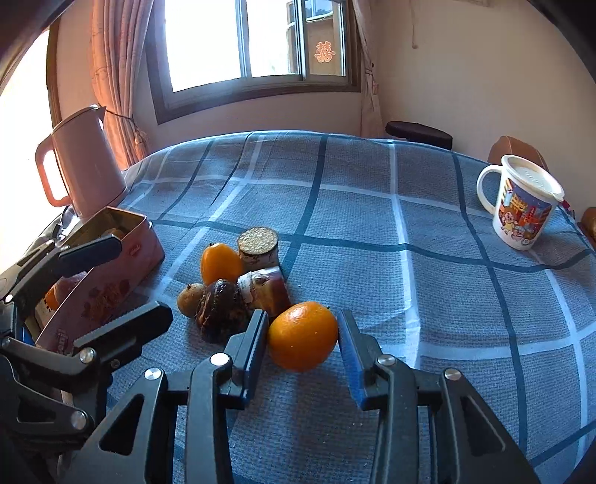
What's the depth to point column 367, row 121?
The camera is 1891 mm from point column 367, row 121.
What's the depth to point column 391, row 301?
The camera is 160 mm from point column 391, row 301.
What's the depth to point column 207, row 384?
The camera is 62 mm from point column 207, row 384.
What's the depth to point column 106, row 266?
The camera is 150 mm from point column 106, row 266.
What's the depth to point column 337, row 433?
The camera is 97 mm from point column 337, row 433.
